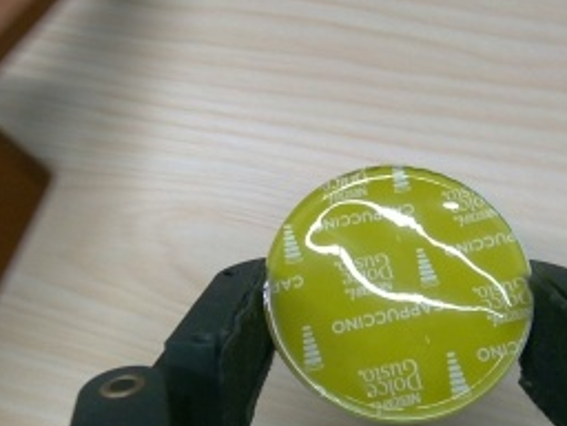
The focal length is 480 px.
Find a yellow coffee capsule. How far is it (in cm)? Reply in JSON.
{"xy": [399, 296], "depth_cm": 8.0}
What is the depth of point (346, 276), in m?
0.08
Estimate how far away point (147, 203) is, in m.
0.17
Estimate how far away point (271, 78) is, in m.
0.19
